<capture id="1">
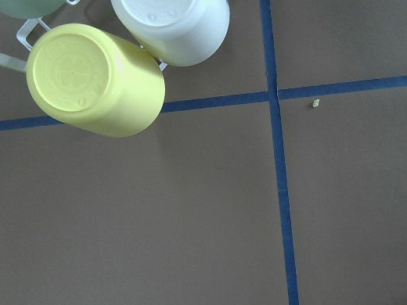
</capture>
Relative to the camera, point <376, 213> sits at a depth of 34.4 centimeters.
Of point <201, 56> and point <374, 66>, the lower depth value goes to point <201, 56>.
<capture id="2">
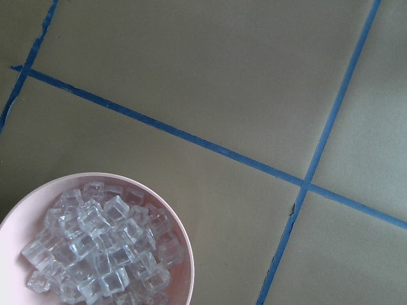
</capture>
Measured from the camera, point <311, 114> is 40.9 centimeters away.
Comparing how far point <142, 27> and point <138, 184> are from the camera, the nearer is point <138, 184>.
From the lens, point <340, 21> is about 41.6 centimeters away.
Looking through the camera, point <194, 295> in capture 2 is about 39.3 centimeters away.
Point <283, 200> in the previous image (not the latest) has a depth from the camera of 35.3 centimeters.
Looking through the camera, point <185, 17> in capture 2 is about 40.0 centimeters away.
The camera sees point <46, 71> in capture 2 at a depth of 38.5 centimeters.
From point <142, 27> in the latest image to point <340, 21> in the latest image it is 27.7 centimeters.
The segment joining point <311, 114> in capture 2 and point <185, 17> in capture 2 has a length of 21.7 centimeters.
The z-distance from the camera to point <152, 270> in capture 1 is 36.9 centimeters.
